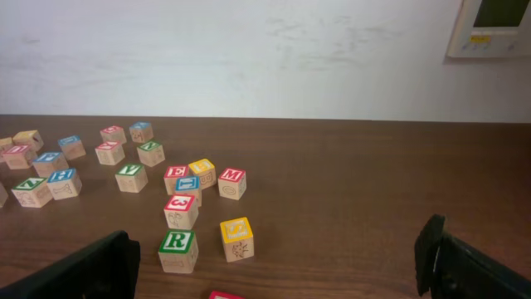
**Question:** In the real world, how wide is the green block near [177, 240]? Answer in a sentence.
**Answer:** The breadth of the green block near [177, 240] is about 0.030 m.

**Question:** the yellow block near [236, 232], width
Answer in a sentence.
**Answer:** A grasp on the yellow block near [236, 232] requires a jaw opening of about 0.031 m.

**Question:** So how far away from us is the green block near [177, 240] in this picture? Answer in a sentence.
**Answer:** The estimated depth of the green block near [177, 240] from the camera is 0.277 m.

**Question:** Find the depth of the yellow block near [236, 232]. Answer in a sentence.
**Answer:** The yellow block near [236, 232] is at a depth of 0.286 m.

